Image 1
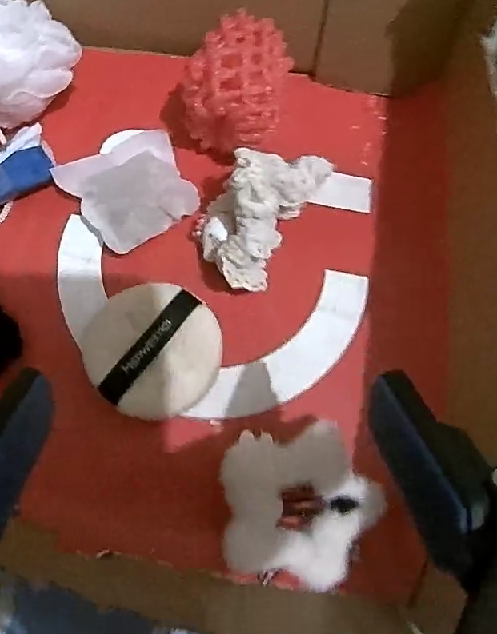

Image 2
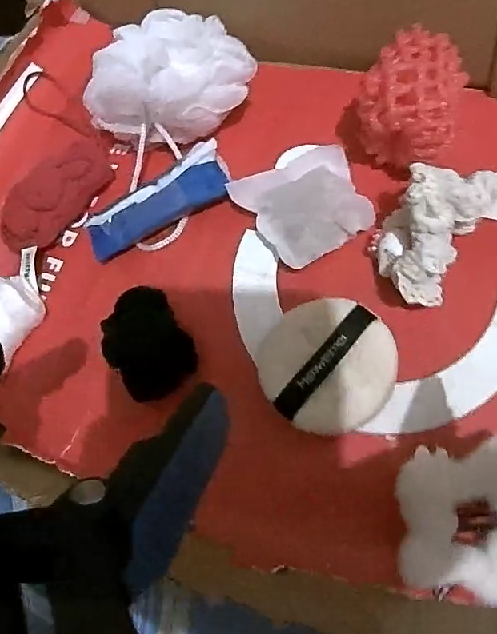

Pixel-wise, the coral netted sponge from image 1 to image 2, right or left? Right
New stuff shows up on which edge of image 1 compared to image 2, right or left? Right
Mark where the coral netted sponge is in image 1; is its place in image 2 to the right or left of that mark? Right
